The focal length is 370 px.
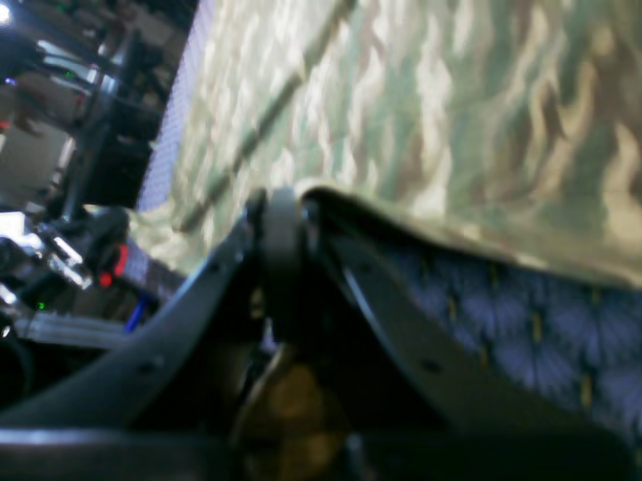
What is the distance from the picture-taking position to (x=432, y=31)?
0.863 ft

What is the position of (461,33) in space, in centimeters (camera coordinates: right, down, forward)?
(8.9, -13.2, 24.0)

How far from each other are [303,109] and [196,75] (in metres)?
0.41

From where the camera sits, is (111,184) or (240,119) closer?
(240,119)

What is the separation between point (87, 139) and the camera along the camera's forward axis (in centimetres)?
87.7

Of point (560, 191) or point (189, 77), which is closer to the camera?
point (560, 191)

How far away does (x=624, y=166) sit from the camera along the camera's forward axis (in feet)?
0.54

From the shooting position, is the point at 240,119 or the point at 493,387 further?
the point at 240,119

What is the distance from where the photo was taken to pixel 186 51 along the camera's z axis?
76.1 cm

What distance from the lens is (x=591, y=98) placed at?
180mm

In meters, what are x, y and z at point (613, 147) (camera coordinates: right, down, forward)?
(0.128, -0.041, 0.170)

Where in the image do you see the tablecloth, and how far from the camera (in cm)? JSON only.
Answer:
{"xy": [601, 333], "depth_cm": 15.7}

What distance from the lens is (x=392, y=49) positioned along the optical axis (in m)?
0.29

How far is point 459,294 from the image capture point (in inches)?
7.99

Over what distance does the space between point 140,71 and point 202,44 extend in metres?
0.34

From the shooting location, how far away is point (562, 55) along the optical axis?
19.2 cm

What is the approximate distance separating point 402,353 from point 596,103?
182 millimetres

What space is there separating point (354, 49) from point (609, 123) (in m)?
0.22
